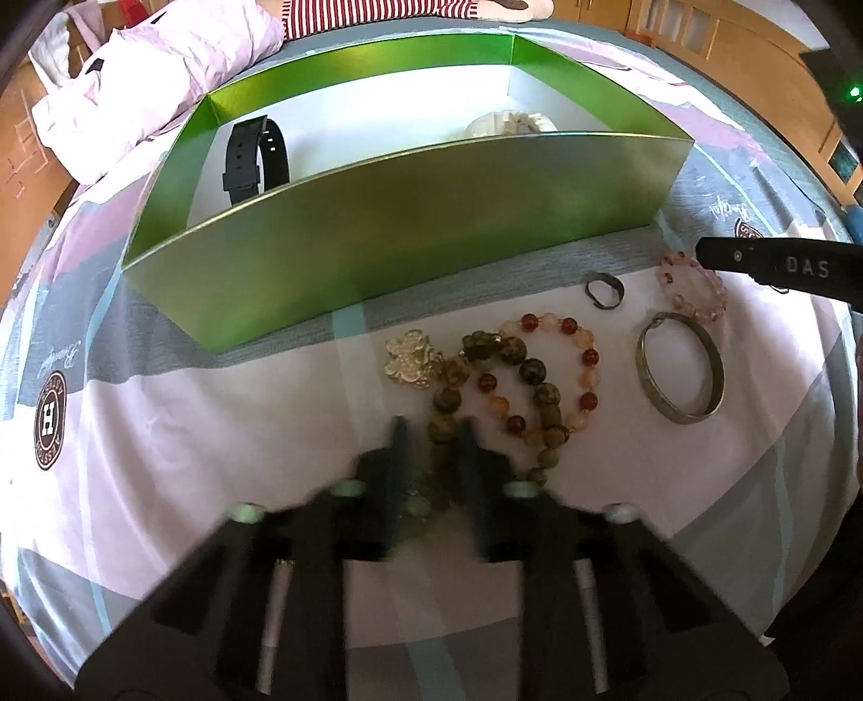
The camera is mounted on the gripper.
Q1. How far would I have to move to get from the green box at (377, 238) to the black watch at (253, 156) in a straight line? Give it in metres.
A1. Looks like 0.089 m.

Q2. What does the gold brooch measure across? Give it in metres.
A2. Approximately 0.023 m.

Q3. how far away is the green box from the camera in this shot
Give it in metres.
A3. Looks like 0.119 m.

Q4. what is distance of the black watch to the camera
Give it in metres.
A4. Maybe 0.130 m.

